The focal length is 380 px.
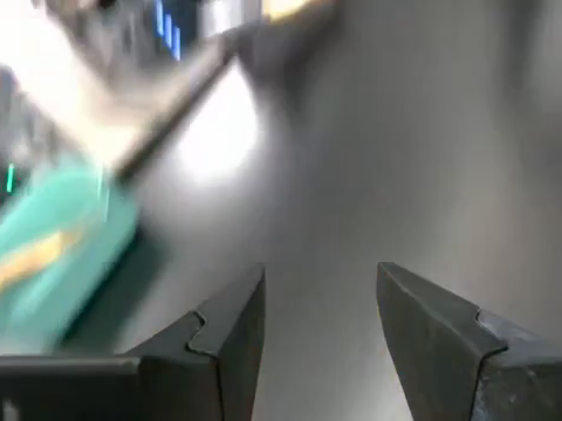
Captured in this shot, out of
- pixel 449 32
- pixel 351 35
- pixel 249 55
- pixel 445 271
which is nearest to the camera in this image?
pixel 445 271

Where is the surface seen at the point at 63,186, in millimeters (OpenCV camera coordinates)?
(-279, -31, 489)

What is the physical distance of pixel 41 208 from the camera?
47.1 centimetres

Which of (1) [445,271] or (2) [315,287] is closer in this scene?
(1) [445,271]

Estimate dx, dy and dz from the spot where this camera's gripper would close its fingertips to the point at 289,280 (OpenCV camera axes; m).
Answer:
(-0.005, 0.034, 0.188)

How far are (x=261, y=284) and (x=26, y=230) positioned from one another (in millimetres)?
471

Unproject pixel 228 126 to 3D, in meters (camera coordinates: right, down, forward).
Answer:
(-0.065, -0.105, 0.476)

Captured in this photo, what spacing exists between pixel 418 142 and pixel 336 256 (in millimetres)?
126

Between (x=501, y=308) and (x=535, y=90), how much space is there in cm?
19.2

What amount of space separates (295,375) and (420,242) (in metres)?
0.126

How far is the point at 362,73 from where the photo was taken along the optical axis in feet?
1.384

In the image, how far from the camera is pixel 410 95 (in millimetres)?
365

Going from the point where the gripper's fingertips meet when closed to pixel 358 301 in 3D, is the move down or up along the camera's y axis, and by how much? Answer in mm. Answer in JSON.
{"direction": "down", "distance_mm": 43}

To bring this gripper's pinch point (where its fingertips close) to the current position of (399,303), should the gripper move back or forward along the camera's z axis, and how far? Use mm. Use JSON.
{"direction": "back", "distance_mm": 21}

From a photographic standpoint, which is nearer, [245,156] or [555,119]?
[555,119]

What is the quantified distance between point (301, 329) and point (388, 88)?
0.258m

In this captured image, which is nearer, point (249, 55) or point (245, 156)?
point (245, 156)

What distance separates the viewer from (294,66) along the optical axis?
49.7 cm

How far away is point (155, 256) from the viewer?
38.7 centimetres

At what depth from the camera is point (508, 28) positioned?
36.0 cm

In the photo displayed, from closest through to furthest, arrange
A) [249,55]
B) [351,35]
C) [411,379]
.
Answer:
[411,379] < [351,35] < [249,55]

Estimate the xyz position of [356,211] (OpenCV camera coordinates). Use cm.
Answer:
(6.2, 0.1, 30.9)

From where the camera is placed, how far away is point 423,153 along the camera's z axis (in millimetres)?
314

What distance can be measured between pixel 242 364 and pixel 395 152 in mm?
287

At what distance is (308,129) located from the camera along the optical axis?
1.322 feet

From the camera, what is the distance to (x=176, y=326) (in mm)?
68

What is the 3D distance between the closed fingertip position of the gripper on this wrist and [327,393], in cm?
15.6
